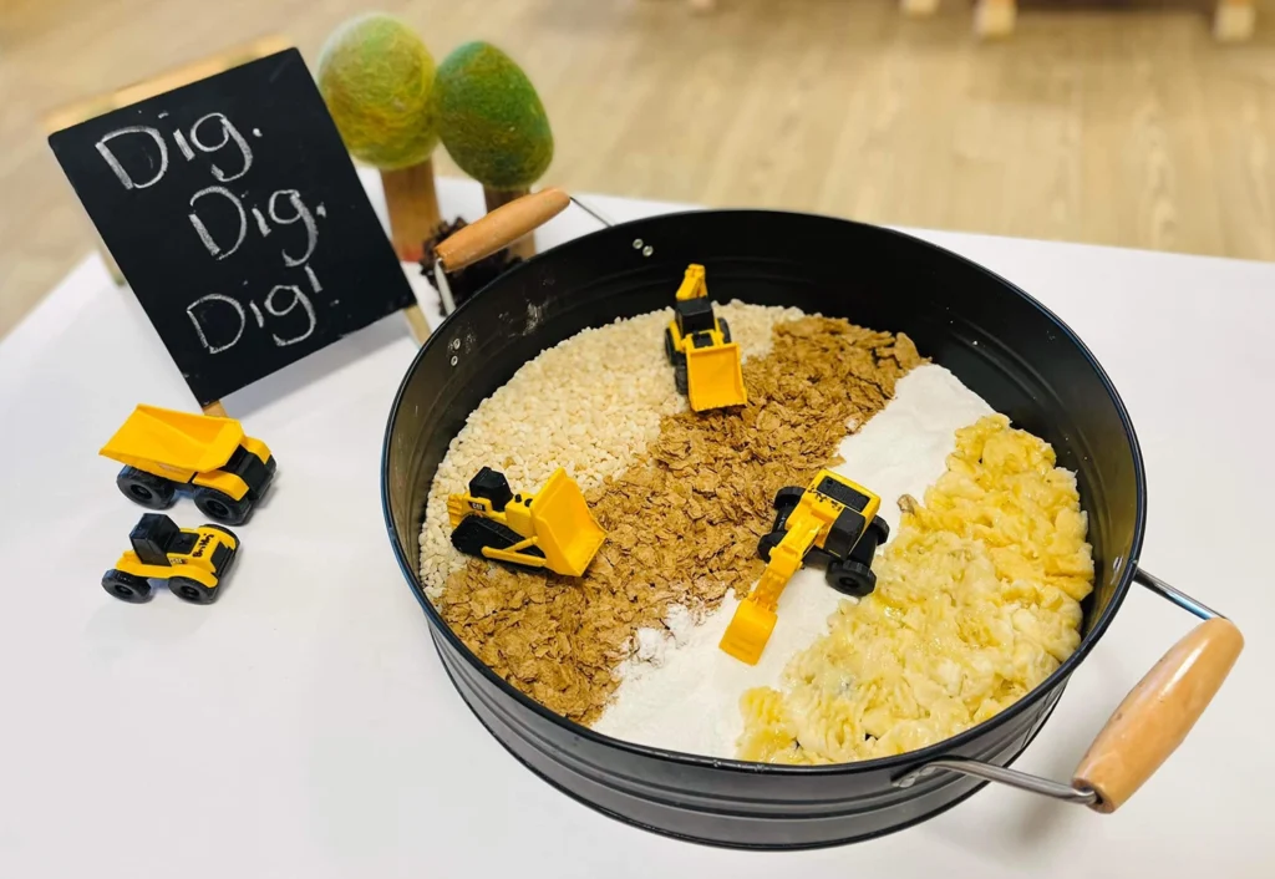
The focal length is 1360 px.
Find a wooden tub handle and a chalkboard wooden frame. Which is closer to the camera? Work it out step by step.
Wooden tub handle: at (1159, 712), depth ≈ 57.6 cm
Chalkboard wooden frame: at (237, 219), depth ≈ 79.8 cm
Depths: 57.6 < 79.8
Answer: wooden tub handle
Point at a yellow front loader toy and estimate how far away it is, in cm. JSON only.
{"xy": [801, 535], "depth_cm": 70.8}
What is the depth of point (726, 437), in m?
0.829
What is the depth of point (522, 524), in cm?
72.0
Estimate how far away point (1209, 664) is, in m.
0.588
